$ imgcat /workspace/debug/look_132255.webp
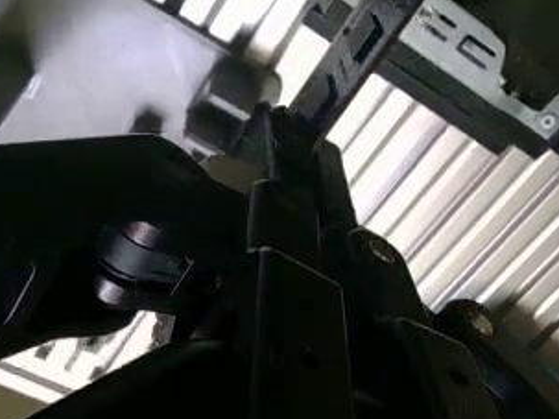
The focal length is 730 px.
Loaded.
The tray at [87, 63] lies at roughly 37.5 cm from the camera.
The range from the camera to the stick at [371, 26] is 14.7 cm.
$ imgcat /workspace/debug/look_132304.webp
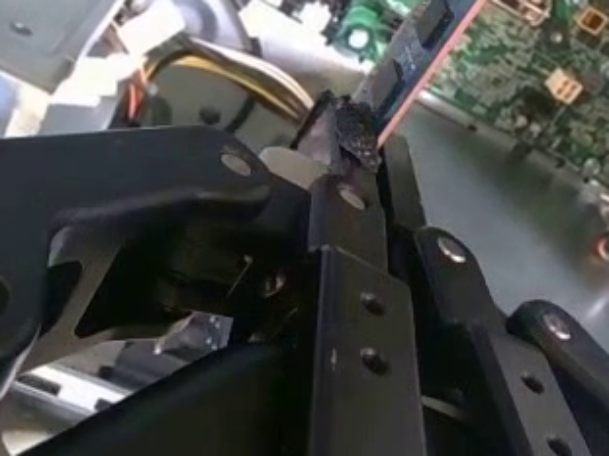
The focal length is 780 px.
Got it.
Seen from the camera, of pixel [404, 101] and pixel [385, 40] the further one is pixel [385, 40].
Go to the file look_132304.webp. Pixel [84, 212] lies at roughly 8.7 cm from the camera.
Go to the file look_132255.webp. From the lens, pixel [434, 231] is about 44.3 cm away.
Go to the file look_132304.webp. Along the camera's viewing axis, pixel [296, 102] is 34.6 cm out.
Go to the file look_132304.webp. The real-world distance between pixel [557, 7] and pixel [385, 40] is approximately 7.6 cm.
